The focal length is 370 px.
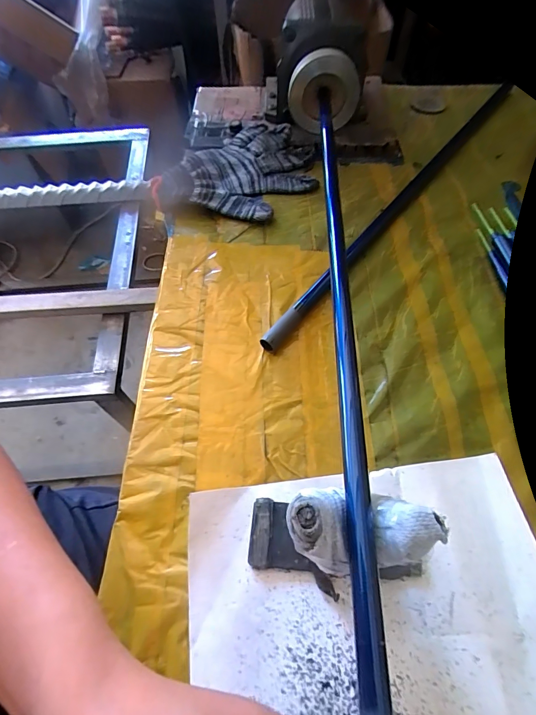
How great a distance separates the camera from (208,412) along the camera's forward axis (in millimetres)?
289

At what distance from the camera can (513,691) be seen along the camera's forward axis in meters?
0.206

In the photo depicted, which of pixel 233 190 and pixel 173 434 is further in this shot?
pixel 233 190

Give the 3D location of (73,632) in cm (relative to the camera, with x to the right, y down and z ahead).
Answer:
(-8.6, 12.1, 16.3)

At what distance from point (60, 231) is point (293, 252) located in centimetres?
134.0

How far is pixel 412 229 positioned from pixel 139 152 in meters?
0.747

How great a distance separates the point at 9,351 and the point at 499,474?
1.295 meters

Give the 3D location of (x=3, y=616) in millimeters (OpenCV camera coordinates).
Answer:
(-120, 118, 168)

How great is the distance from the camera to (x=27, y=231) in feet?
4.521

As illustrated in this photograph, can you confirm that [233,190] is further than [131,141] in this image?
No

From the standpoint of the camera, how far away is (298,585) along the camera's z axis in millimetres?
234

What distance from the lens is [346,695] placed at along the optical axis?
206mm

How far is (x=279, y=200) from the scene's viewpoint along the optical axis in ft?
1.318

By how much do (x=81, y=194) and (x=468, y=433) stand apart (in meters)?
0.795

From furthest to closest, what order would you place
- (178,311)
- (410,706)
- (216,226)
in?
(216,226) → (178,311) → (410,706)

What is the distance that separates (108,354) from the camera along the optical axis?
1.922 ft

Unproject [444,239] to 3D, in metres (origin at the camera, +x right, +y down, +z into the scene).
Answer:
(0.177, -0.119, 0.371)

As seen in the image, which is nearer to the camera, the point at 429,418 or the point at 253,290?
the point at 429,418

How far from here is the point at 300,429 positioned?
0.925ft

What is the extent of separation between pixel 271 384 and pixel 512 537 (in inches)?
7.60

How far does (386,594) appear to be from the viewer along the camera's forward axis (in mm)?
231

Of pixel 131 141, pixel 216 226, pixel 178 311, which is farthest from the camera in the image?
pixel 131 141

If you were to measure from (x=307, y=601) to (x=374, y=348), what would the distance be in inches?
7.61
